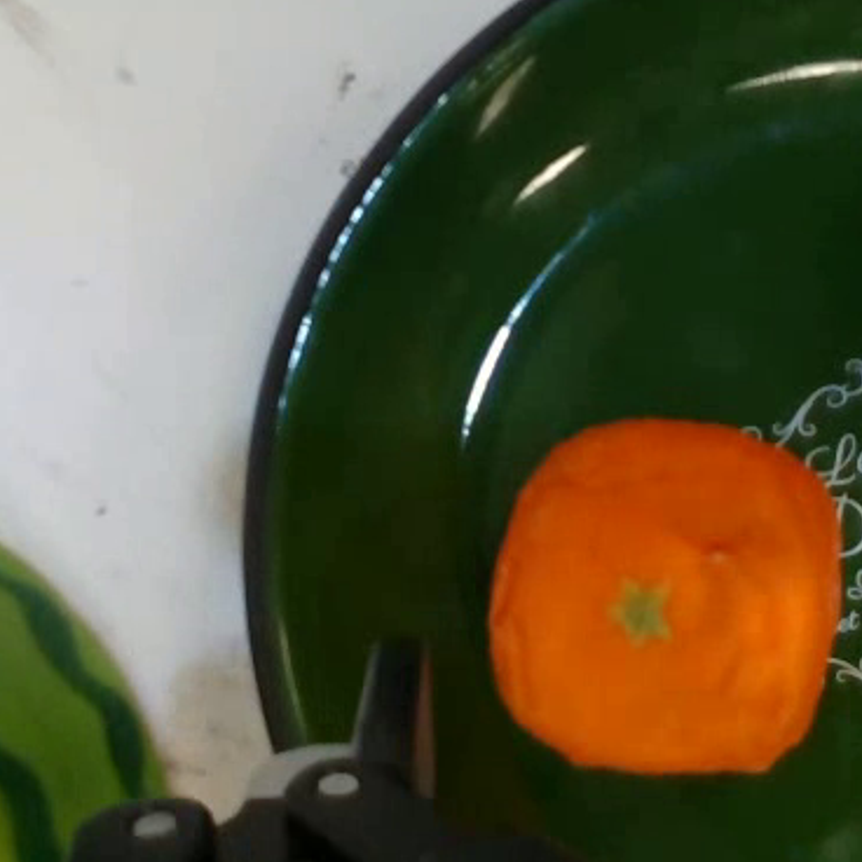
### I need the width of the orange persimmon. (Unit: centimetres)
5.4 centimeters.

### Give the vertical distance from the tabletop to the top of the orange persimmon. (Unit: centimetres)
5.0 centimeters.

